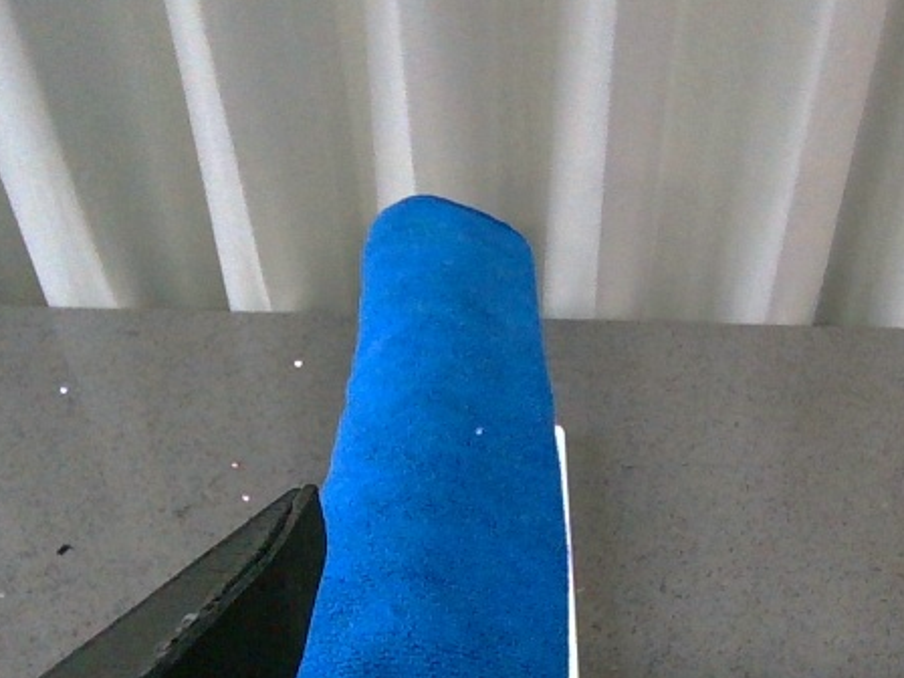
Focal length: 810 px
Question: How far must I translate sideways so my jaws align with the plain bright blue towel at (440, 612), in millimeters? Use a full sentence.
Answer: Laterally, the plain bright blue towel at (440, 612) lies away from the gripper tips by 51 millimeters to the left.

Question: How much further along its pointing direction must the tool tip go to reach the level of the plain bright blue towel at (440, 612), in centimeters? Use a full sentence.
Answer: For the fingertips to be even with the plain bright blue towel at (440, 612), the arm must advance 11.1 centimeters.

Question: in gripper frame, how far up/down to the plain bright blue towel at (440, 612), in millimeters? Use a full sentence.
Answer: For the arm to point straight at the plain bright blue towel at (440, 612), its up/down shift in the gripper frame is 139 millimeters down.

